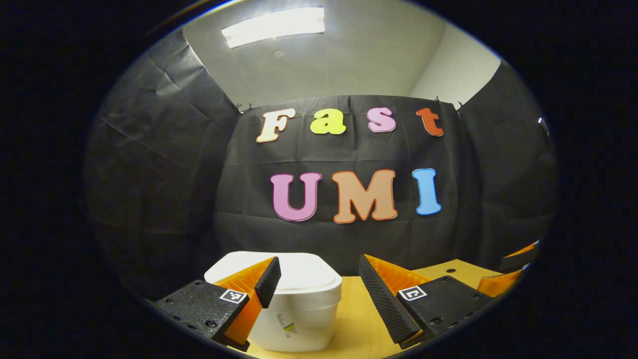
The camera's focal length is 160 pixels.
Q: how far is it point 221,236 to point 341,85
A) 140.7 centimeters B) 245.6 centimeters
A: B)
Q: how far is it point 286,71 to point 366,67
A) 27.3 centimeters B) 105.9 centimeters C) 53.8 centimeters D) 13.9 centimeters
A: B)
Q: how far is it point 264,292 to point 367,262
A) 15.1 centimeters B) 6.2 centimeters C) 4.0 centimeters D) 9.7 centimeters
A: D)
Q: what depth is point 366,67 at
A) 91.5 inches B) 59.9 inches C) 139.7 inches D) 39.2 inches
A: B)
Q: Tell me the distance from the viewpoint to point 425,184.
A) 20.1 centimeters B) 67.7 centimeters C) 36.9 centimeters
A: B)
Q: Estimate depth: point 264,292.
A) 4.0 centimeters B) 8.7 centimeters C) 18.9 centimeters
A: B)
